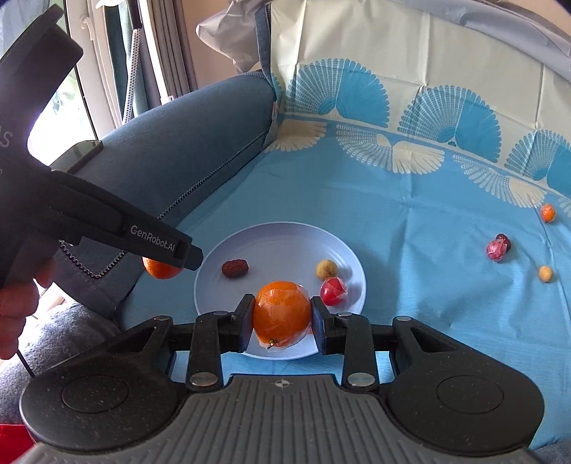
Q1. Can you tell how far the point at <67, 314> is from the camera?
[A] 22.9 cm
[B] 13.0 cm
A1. [A] 22.9 cm

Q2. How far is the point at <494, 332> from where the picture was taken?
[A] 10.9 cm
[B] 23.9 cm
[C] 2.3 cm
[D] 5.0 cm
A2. [B] 23.9 cm

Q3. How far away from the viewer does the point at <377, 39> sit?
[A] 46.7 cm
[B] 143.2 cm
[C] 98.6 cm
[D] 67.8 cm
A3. [A] 46.7 cm

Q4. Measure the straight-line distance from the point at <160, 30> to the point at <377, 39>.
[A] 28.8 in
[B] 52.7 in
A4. [A] 28.8 in

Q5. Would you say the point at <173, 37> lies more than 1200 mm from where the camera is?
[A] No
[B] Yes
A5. [A] No

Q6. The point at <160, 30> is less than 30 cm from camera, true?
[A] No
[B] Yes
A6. [A] No

